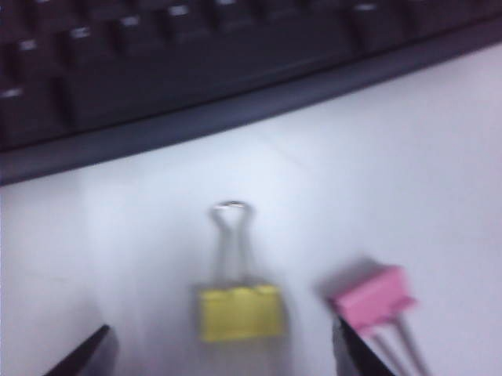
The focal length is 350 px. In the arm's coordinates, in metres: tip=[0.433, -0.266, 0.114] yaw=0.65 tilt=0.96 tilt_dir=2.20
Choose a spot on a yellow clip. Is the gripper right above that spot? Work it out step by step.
Yellow clip: pixel (239, 312)
Where the gripper would land: (225, 335)
Error right in the picture ~ 0.004 m
Error up in the picture ~ 0.007 m
Picture right, in the arm's axes = (cos(yaw), sin(yaw)) = (cos(0.65), sin(0.65)) = (0.796, 0.605)
Picture up, in the arm's axes = (-sin(yaw), cos(yaw)) = (-0.605, 0.796)
Move = error right * picture right + error up * picture up = 0.004 * (0.796, 0.605) + 0.007 * (-0.605, 0.796) = (-0.001, 0.008) m
Goal = tip + move = (0.433, -0.266) + (-0.001, 0.008) = (0.432, -0.258) m
Distance to move = sqrt((-0.001)**2 + 0.008**2) = 0.008 m
Lined up (within 0.02 m)? 0.008 < 0.02, so yes
